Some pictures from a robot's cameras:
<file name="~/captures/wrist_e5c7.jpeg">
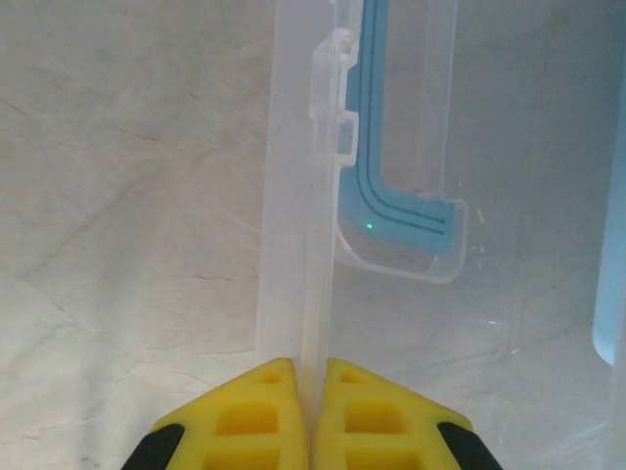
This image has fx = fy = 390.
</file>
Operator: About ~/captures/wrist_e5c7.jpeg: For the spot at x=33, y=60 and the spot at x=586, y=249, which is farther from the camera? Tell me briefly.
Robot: Farther: the spot at x=33, y=60
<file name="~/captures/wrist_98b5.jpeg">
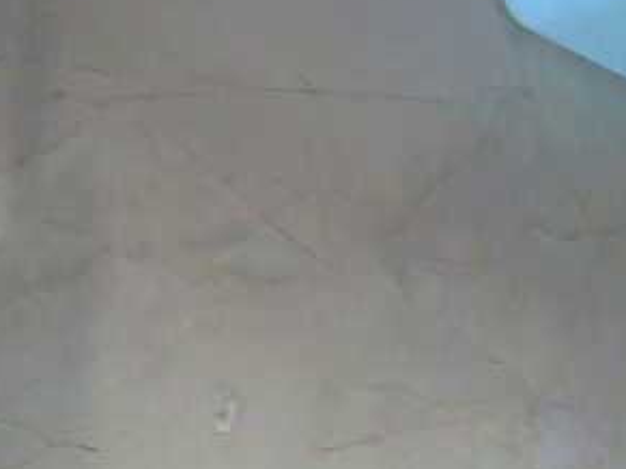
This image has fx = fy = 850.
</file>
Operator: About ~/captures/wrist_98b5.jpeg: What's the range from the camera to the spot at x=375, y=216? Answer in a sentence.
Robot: It's 9.9 inches away.
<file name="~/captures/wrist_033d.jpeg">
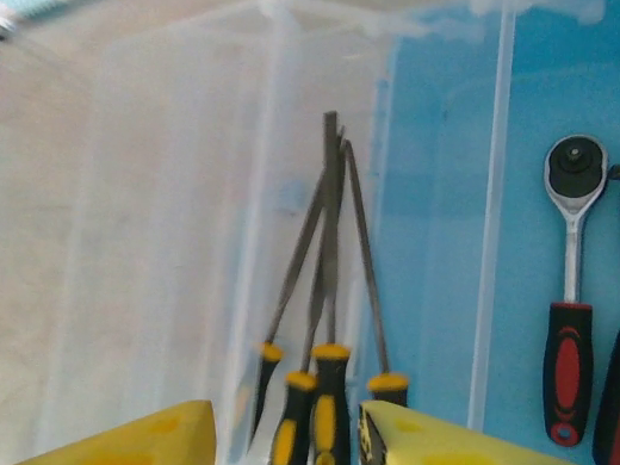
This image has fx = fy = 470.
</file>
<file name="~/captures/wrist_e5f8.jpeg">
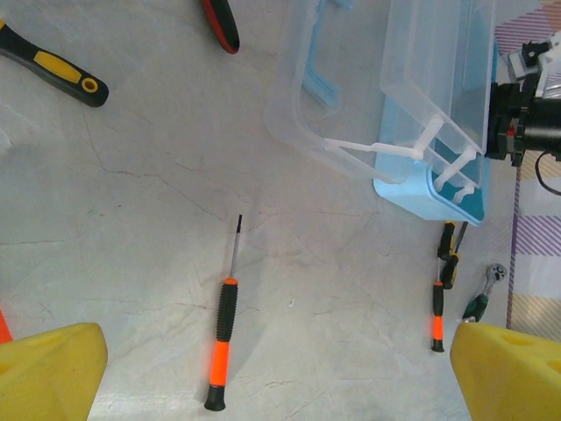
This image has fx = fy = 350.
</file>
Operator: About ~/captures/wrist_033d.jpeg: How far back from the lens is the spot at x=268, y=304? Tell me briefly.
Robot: Around 12.9 inches.
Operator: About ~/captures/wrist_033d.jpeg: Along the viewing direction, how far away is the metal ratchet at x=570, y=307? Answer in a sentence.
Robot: It's 8.9 inches away.
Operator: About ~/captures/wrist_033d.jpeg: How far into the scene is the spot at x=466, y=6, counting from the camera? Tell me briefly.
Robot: Roughly 8.2 inches from the viewpoint.
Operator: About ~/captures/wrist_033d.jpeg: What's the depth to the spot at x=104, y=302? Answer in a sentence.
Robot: The spot at x=104, y=302 sits about 16.4 inches away.
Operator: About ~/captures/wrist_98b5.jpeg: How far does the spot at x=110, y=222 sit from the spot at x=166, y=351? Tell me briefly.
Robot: Looks like 1.3 inches.
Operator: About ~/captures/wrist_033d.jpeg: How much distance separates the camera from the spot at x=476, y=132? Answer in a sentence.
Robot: It's roughly 10.9 inches from the lens.
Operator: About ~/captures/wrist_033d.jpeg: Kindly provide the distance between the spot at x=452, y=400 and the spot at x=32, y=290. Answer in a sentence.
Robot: I get 17.2 inches.
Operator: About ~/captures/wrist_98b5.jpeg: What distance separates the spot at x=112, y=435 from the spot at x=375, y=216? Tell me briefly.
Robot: Best guess: 4.0 inches.
